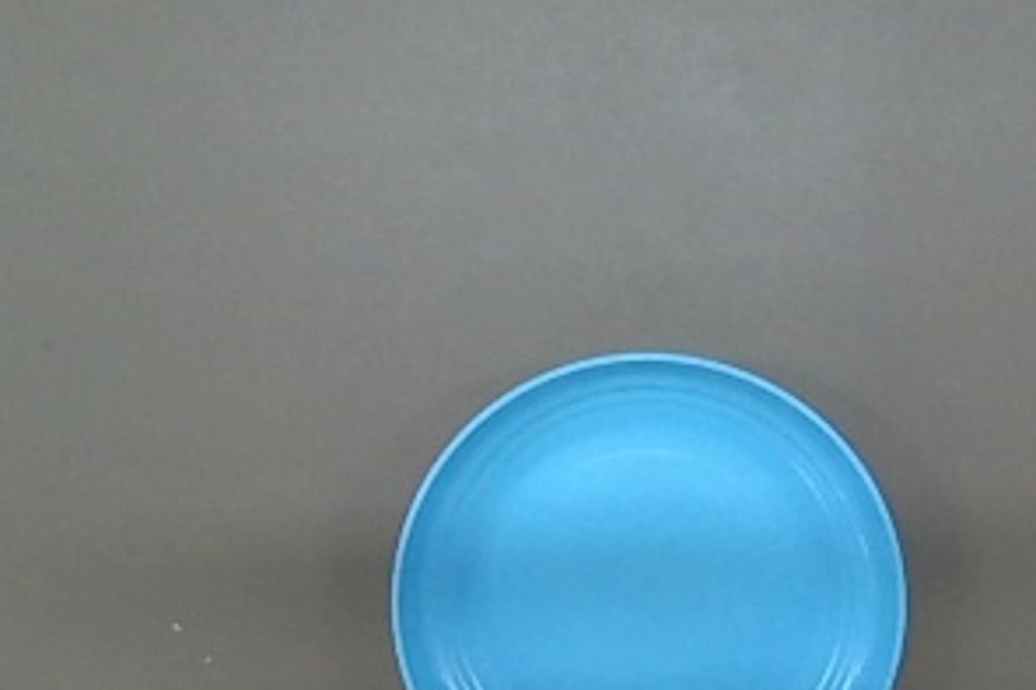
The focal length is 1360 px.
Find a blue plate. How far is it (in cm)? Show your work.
Position in the image: (649, 562)
Edge pixels: (393, 604), (904, 604)
Span in pixels = 904 - 393 = 511 px
Physical span ≈ 19.7 cm
Depth = focal length · physical span / span in pixels = 1360 · 19.7 / 511 = 52.4 cm
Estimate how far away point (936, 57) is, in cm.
52.2
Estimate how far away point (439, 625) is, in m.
0.536
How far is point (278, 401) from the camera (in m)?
0.542
